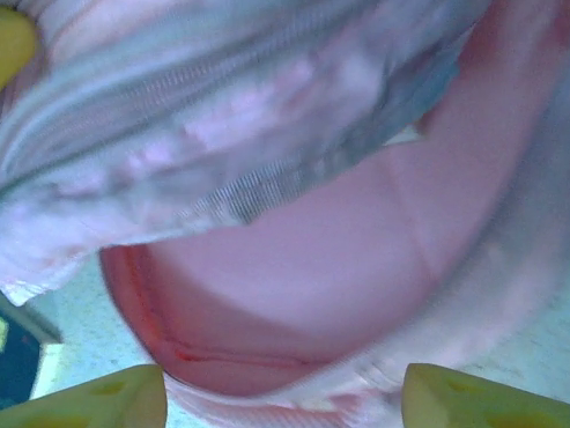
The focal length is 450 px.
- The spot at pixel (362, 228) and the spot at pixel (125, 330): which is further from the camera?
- Given the spot at pixel (362, 228) and the spot at pixel (125, 330), the farther one from the lens is the spot at pixel (125, 330).
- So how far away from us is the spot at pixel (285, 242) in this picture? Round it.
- From the lens, the spot at pixel (285, 242) is about 28cm away.
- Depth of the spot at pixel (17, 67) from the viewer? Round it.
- From where the picture was taken, the spot at pixel (17, 67) is about 16cm away.
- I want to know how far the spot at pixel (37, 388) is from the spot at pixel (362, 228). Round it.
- Going straight from the spot at pixel (37, 388) to the spot at pixel (362, 228) covers 33cm.
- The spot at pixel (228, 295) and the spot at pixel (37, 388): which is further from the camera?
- Comparing the spot at pixel (228, 295) with the spot at pixel (37, 388), the object at greater depth is the spot at pixel (37, 388).
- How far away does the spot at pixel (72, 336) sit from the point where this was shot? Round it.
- From the viewpoint of this photo, the spot at pixel (72, 336) is 40cm away.
